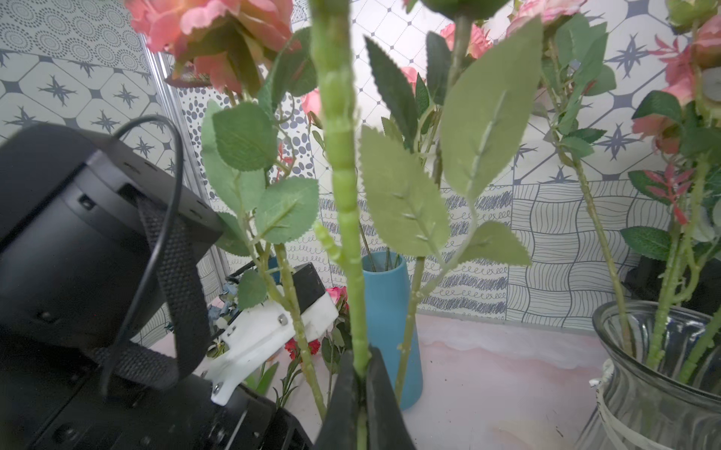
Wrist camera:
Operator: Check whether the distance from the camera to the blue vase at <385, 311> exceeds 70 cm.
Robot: No.
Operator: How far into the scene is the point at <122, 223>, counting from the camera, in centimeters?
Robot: 9.0
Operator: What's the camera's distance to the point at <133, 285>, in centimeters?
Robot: 9.8
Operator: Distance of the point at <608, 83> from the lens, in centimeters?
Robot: 25.8
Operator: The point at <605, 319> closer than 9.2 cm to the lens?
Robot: No.
